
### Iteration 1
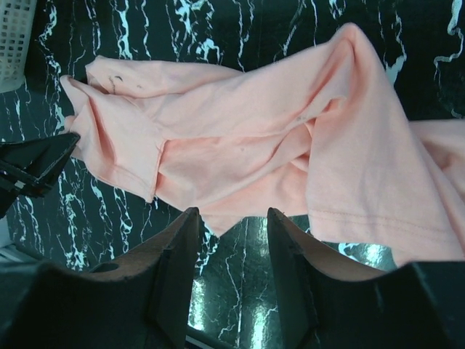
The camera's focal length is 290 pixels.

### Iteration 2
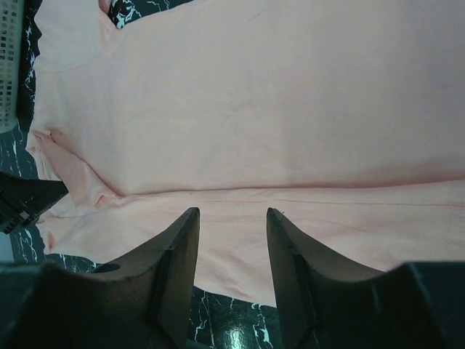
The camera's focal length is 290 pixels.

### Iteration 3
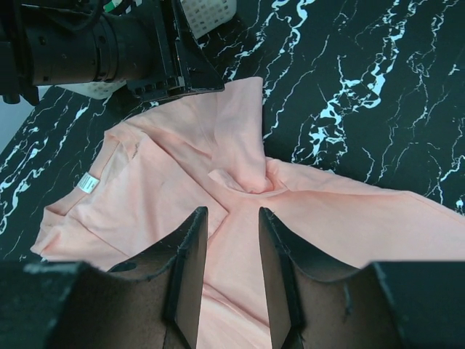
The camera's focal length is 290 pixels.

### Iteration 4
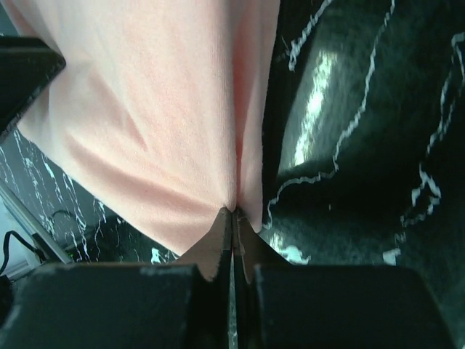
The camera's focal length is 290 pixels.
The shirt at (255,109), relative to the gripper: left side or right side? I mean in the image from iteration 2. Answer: right
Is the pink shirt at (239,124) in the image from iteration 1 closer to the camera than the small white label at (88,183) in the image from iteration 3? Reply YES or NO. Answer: YES
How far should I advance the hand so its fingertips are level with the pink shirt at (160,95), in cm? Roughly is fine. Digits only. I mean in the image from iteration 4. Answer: 5
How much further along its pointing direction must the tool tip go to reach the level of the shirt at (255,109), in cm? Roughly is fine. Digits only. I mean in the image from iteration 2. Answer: 15
